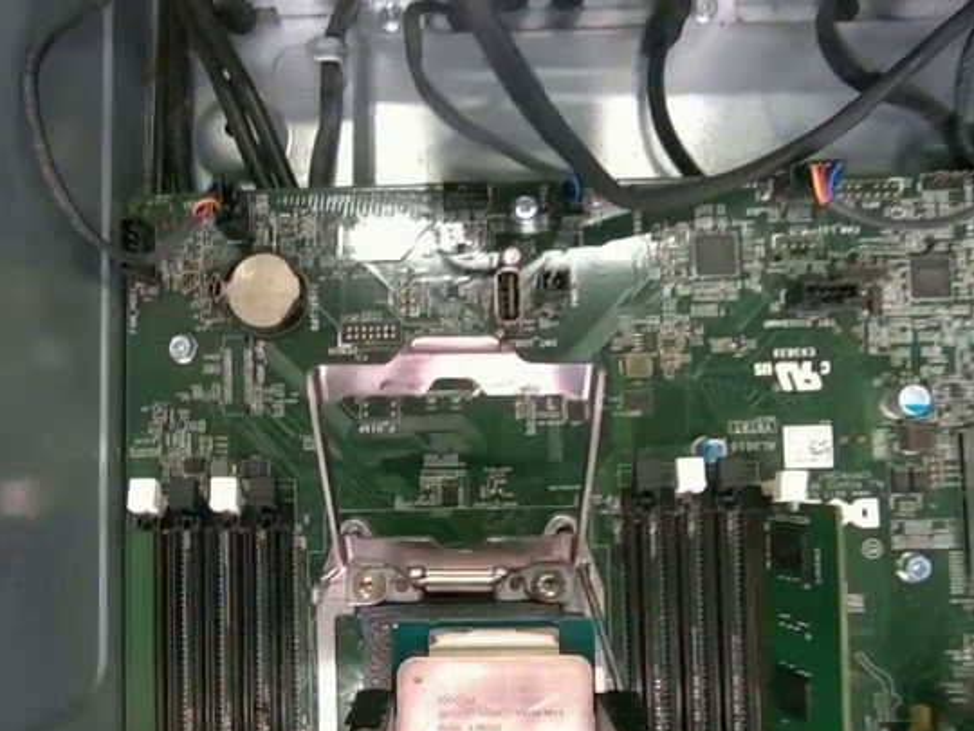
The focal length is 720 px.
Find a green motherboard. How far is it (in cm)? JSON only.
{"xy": [801, 623], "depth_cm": 16.7}
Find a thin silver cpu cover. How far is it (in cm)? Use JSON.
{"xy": [491, 730], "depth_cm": 15.4}
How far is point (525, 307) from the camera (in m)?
0.194
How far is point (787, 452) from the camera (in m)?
0.191
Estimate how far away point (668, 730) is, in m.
0.185
